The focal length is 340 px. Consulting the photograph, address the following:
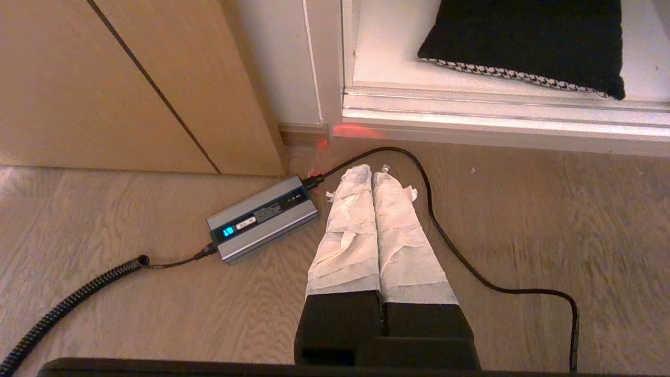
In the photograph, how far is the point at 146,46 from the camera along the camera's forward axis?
18.64 inches

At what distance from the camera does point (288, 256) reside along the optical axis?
2.499ft

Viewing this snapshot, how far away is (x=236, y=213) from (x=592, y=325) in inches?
30.22

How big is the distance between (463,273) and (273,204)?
0.439m

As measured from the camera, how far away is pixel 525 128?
78.9 centimetres

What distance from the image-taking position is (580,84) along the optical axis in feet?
2.416

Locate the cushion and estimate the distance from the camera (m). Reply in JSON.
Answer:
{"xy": [523, 42], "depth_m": 0.784}

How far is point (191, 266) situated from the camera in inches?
30.06

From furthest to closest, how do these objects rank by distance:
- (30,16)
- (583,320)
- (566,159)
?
(566,159) → (583,320) → (30,16)

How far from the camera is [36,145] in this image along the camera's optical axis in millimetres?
753

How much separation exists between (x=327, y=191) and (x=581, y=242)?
576 mm

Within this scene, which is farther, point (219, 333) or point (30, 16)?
point (219, 333)

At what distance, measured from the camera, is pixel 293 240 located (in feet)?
2.546

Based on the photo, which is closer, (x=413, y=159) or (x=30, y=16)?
(x=30, y=16)

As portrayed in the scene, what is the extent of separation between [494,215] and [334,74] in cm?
47.9

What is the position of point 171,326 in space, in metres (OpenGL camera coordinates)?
(-0.345, -0.281, -0.713)

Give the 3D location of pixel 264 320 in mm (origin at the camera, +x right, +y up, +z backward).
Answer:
(-148, -265, -708)

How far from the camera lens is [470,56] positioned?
78.1 centimetres
